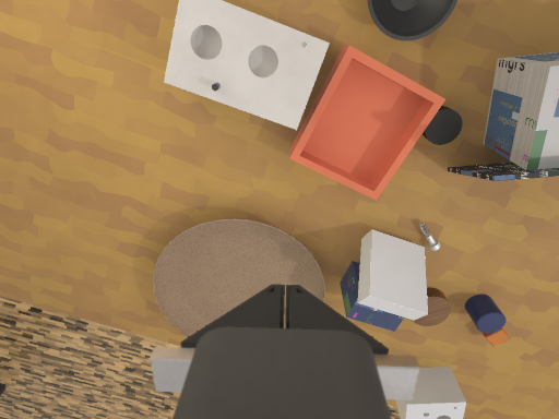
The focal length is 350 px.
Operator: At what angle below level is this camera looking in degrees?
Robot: 63
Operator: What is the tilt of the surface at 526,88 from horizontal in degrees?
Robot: 90
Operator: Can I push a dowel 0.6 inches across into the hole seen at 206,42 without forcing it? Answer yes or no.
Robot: Yes
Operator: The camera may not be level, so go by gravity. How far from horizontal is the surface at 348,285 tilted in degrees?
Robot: 90
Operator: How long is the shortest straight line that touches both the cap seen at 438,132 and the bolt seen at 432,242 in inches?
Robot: 4.3
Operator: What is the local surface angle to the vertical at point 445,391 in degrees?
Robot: 0
